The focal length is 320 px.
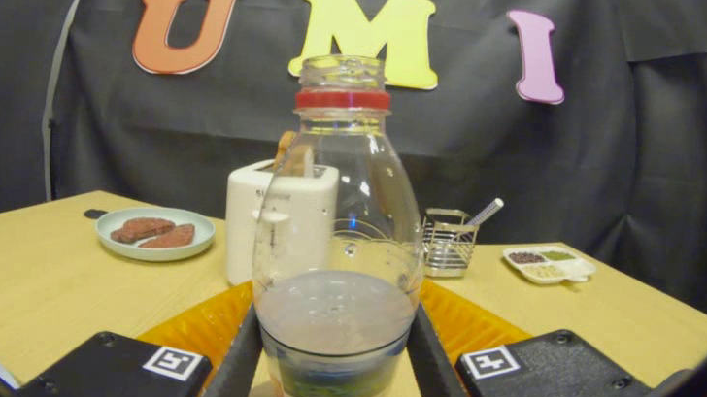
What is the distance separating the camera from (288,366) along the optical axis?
10.5cm

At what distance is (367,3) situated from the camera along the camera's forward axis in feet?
2.035

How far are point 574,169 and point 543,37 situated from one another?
1.348ft

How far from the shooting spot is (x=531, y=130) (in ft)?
2.205

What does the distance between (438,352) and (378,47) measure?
2.305 ft

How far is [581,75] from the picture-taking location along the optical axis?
2.139 feet

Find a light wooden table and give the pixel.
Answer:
[23,282]

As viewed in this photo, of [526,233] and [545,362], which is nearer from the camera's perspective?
[545,362]

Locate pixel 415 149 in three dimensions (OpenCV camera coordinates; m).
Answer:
(0.132, -0.116, 0.662)

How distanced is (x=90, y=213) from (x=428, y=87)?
764 mm

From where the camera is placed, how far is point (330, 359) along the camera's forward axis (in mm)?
98

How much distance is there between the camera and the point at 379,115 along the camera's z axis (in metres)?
0.098

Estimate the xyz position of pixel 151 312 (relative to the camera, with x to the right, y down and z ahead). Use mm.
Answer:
(-212, 150, 274)

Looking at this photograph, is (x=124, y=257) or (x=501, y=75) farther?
(x=501, y=75)

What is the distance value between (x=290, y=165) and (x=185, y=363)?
78mm

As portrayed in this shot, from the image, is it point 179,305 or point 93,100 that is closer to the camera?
point 179,305

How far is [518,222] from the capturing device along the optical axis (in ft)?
2.345

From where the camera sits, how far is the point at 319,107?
0.305 ft
